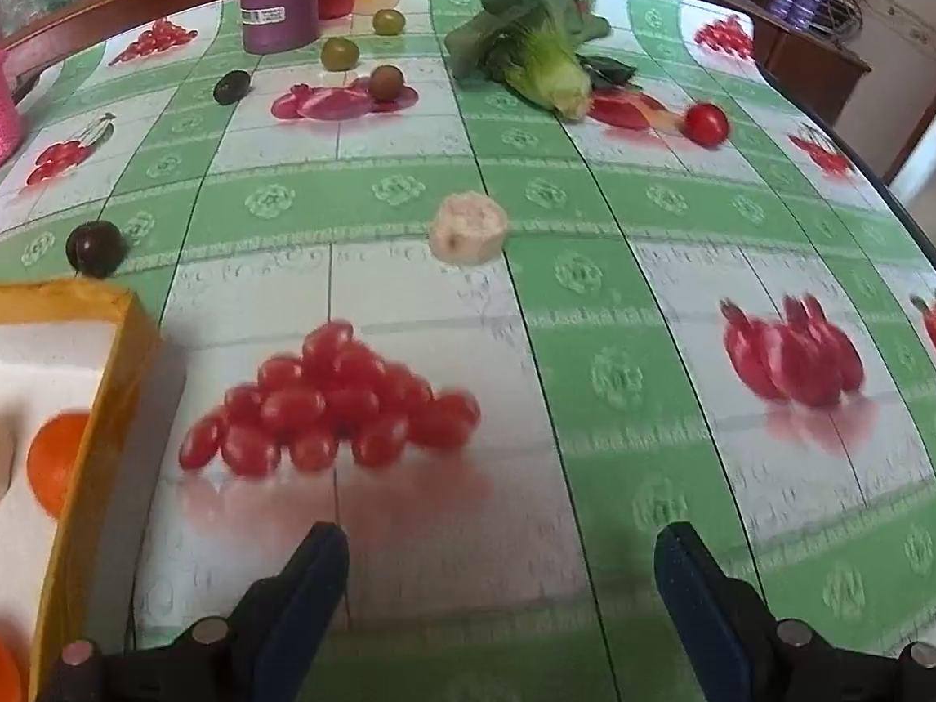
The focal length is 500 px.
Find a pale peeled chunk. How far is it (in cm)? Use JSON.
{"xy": [468, 229], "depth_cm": 17.8}
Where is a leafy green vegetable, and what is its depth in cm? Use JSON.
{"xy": [532, 45], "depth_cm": 24.4}
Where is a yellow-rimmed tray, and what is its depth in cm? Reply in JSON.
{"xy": [99, 404], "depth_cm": 9.7}
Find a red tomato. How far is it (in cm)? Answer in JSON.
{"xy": [706, 122], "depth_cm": 26.7}
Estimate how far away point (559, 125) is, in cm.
26.2
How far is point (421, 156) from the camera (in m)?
0.225
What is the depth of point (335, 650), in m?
0.115
